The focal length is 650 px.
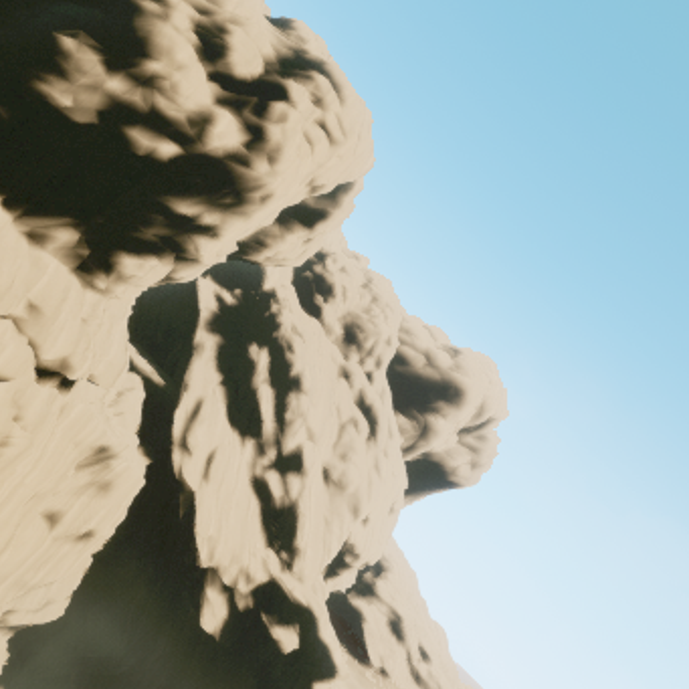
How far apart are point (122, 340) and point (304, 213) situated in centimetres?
1421

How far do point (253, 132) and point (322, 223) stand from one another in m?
10.5

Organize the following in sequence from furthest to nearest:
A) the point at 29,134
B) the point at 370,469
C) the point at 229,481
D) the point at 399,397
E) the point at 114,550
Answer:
the point at 399,397
the point at 370,469
the point at 229,481
the point at 114,550
the point at 29,134

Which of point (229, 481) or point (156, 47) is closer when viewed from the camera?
point (156, 47)

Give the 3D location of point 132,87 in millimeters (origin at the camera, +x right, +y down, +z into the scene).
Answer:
(-8664, -10472, 24796)

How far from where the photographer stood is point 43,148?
24237mm

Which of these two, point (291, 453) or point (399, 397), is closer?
point (291, 453)

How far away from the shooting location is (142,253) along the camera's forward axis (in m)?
27.8

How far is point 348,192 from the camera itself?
39591 millimetres

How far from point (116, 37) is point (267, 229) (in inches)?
545

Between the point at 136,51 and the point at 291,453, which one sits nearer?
the point at 136,51

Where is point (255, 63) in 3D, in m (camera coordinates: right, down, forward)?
(-4.18, -13.06, 28.60)

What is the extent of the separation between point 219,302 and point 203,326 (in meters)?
3.38

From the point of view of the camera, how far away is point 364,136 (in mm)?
33943

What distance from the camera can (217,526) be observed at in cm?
4020

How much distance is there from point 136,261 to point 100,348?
406 centimetres

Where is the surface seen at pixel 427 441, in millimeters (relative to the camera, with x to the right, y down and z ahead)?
(8865, 10426, 74505)

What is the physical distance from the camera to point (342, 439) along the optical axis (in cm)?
5188

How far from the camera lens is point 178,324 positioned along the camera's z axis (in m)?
48.4

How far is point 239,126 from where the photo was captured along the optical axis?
27.5 meters

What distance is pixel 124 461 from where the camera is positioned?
31570mm

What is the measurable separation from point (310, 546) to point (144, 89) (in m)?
31.5

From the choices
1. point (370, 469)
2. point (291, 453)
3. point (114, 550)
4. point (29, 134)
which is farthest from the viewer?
point (370, 469)
